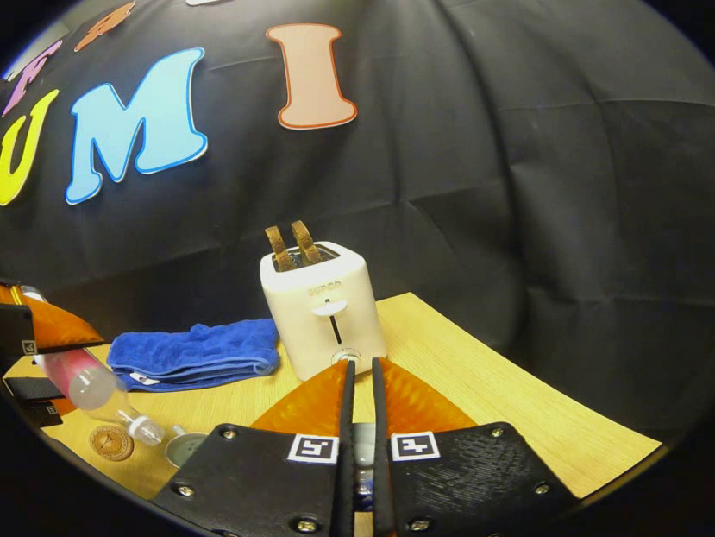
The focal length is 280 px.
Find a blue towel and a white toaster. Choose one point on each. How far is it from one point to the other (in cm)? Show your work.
Blue towel: pixel (203, 357), depth ≈ 34.4 cm
White toaster: pixel (318, 294), depth ≈ 28.5 cm
Difference in the image plane ≈ 24.1 cm
Depth difference = 34.4 - 28.5 = 5.9 cm
Distance = √(difference in the image plane² + depth difference²) = √(24.1² + 5.9²) = 24.8 cm
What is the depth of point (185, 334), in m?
0.42
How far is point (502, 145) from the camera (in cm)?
43.2
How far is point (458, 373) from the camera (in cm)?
28.2
